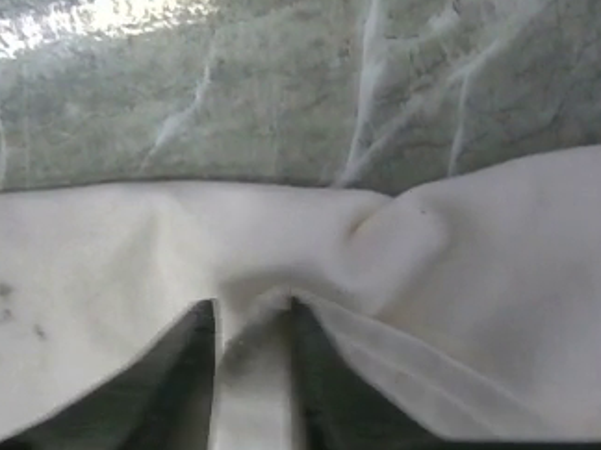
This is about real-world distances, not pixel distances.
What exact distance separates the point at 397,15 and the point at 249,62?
3.1 cm

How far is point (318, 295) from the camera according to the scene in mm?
147

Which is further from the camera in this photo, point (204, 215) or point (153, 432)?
point (204, 215)

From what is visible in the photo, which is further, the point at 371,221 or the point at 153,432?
the point at 371,221

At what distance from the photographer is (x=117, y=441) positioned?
78mm

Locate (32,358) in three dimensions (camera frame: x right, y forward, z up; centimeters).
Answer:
(-6.3, 16.8, -3.1)

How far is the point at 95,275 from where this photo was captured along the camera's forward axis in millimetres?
155

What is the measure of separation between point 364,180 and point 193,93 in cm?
4.0

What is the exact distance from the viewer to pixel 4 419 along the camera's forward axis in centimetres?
17.5

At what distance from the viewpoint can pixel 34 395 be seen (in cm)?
17.1

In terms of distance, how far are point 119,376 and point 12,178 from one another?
0.076 metres

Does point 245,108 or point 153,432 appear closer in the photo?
point 153,432

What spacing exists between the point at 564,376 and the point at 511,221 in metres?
0.033

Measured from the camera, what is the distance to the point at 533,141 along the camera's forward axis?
148 millimetres

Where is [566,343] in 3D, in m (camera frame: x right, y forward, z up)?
(0.051, 0.142, -0.023)

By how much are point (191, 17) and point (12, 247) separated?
0.204 feet

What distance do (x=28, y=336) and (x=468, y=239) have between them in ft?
0.331

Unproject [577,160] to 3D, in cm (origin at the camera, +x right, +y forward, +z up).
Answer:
(5.2, 13.8, 1.2)

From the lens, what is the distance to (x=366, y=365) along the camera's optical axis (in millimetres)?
148

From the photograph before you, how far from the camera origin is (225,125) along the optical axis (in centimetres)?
15.2

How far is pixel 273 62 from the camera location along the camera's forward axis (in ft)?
0.482
